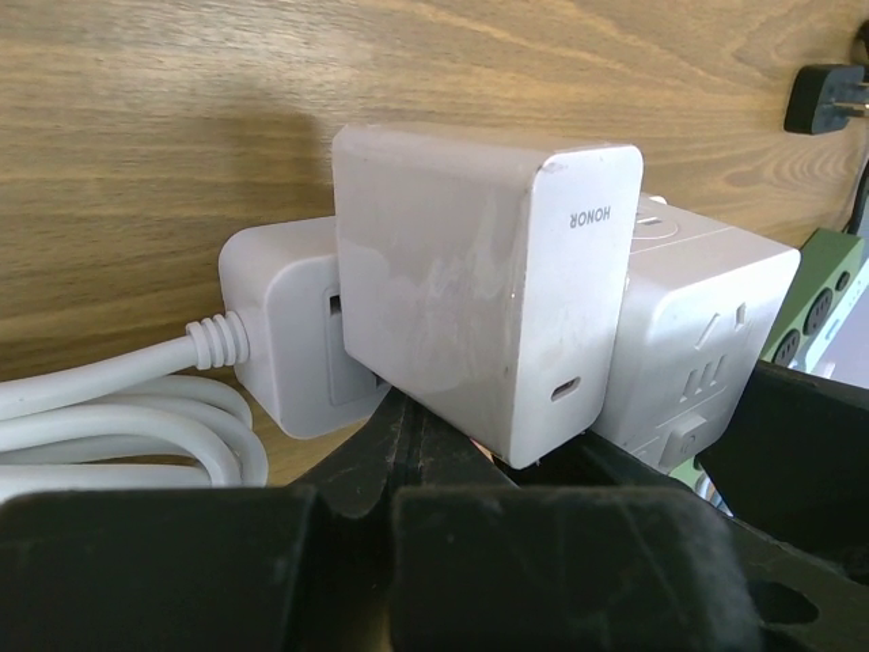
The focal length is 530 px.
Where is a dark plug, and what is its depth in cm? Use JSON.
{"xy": [828, 94], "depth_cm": 28.2}
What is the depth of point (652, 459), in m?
0.12
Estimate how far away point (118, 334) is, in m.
0.13
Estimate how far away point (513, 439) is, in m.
0.09
